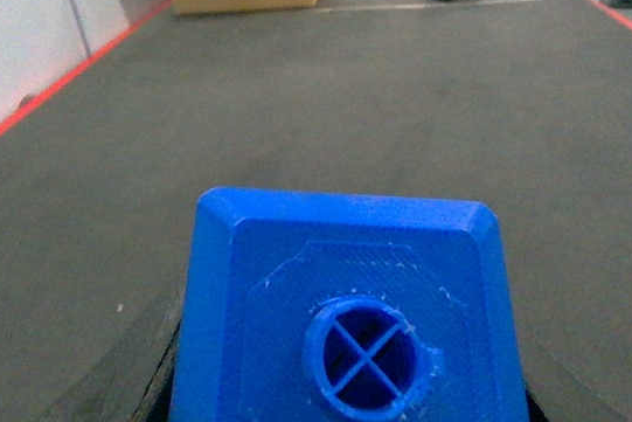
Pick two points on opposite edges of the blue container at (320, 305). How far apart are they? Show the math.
True span ≈ 4.6 cm
Opposite edges: (186, 305), (509, 305)
Apparent span = 509 − 186 = 323 px
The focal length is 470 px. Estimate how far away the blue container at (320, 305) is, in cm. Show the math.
Depth = focal length × true span / apparent span = 470 × 4.6 / 323 = 6.7 cm
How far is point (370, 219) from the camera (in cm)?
6.7
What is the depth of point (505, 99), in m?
0.769
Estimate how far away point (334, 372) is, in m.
0.066
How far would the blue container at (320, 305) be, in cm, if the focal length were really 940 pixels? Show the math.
Depth = focal length × true span / apparent span = 940 × 4.6 / 323 = 13.4 cm
